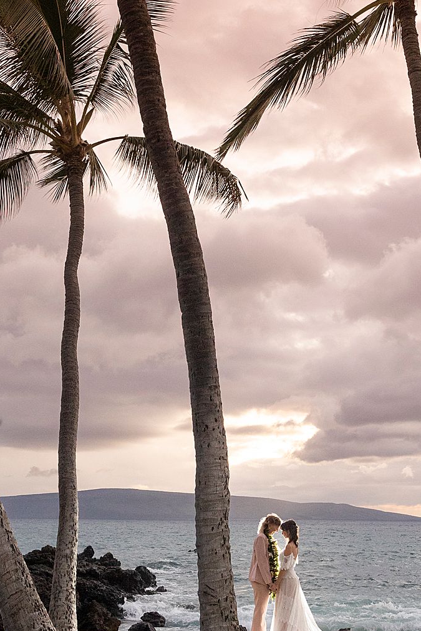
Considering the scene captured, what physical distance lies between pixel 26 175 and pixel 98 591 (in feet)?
42.3

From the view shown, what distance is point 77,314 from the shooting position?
1283 cm

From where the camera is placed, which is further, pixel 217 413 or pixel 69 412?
pixel 69 412

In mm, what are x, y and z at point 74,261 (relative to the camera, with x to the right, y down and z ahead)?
(-2183, -873, 13036)

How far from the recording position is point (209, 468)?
277 inches

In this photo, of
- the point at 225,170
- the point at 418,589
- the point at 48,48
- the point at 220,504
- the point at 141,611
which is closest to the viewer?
the point at 220,504

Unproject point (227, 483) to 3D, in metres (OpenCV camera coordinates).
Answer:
(0.15, 1.48, 7.12)

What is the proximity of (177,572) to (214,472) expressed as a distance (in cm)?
4276

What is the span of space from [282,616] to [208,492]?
682cm

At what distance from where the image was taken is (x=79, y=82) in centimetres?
1385

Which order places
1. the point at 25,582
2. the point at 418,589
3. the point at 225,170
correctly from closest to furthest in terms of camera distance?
the point at 25,582
the point at 225,170
the point at 418,589

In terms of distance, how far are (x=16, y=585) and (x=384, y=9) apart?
960 cm

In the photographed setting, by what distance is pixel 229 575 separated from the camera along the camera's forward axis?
23.4 ft

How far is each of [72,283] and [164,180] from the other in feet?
18.8

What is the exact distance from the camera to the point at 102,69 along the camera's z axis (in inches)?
529

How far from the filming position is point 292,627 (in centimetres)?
1283

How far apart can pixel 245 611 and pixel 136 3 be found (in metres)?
19.6

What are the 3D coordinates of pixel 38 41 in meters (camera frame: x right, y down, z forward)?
(-2.55, -4.07, 12.01)

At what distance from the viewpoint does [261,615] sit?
44.9ft

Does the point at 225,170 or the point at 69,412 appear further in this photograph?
the point at 225,170

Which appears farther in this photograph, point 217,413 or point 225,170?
point 225,170

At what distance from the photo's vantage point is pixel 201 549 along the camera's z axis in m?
7.08

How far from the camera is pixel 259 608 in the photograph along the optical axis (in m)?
13.8
